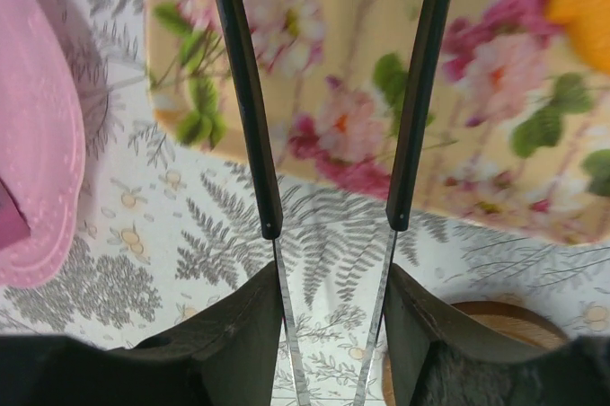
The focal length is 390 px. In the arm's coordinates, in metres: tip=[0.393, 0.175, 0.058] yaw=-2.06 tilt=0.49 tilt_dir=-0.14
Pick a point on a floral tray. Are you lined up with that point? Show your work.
Floral tray: pixel (554, 138)
Where the gripper would land: (352, 215)
Error right in the image ~ 0.085 m
Error up in the image ~ 0.042 m
Image right, in the arm's axes = (cos(yaw), sin(yaw)) = (cos(-2.06), sin(-2.06)) = (-0.470, -0.883)
Image up, in the arm's axes = (-sin(yaw), cos(yaw)) = (0.883, -0.470)
Move = error right * image right + error up * image up = 0.085 * (-0.470, -0.883) + 0.042 * (0.883, -0.470) = (-0.003, -0.095) m
Goal = tip + move = (0.393, 0.175) + (-0.003, -0.095) = (0.390, 0.080) m
Distance to move = sqrt((-0.003)**2 + (-0.095)**2) = 0.095 m
Lined up (within 0.02 m)? 0.095 >= 0.02, so no
